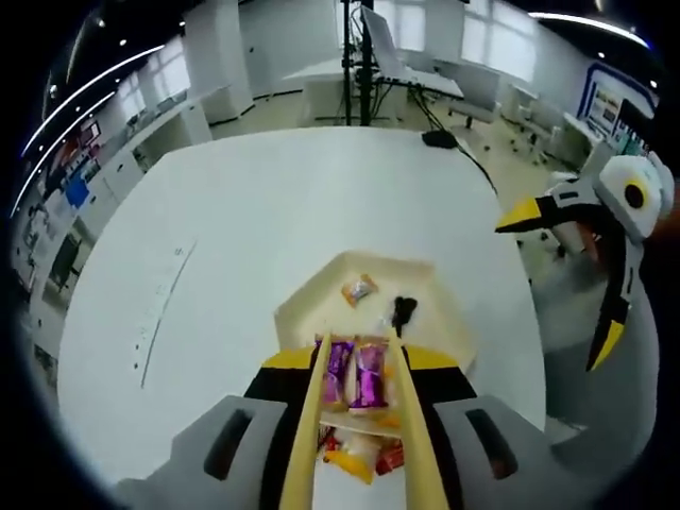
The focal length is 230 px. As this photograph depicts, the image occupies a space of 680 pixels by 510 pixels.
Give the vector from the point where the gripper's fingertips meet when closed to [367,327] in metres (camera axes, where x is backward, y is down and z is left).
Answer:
(-0.124, 0.037, -0.014)

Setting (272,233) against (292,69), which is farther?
(292,69)

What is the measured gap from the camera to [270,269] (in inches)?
11.93

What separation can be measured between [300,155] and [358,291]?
0.381 metres

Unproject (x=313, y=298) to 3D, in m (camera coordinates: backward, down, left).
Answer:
(-0.261, 0.055, 0.051)

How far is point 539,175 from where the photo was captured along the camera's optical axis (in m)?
1.810

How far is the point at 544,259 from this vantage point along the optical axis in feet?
3.823

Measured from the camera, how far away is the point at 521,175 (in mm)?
1770

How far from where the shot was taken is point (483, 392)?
193 mm

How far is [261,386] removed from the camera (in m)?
0.067

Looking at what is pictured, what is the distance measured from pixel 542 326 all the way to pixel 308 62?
15.779ft

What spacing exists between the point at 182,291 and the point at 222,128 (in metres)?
3.919

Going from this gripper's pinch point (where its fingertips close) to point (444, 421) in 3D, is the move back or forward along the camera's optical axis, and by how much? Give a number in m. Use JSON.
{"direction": "back", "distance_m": 0.075}

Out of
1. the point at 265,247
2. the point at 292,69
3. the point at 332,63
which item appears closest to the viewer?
the point at 265,247

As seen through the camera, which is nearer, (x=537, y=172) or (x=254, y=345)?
(x=254, y=345)

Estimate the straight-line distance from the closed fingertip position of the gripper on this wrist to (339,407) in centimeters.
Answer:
11.9

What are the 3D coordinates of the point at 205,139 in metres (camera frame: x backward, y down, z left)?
(-2.179, -1.471, 1.986)

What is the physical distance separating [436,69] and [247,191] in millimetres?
4079

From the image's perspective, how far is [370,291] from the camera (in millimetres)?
274

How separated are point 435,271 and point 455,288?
49 mm

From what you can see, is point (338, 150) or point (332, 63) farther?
point (332, 63)

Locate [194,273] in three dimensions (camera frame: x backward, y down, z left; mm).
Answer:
(-298, 36, 266)

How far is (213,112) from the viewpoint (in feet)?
9.198

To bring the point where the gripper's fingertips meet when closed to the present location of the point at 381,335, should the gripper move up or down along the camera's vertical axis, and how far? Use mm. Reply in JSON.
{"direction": "down", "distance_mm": 44}

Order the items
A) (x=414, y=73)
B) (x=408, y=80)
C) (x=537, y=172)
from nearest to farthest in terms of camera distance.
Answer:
(x=408, y=80), (x=414, y=73), (x=537, y=172)

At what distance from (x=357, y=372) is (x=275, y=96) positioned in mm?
5292

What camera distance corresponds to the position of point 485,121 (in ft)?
5.828
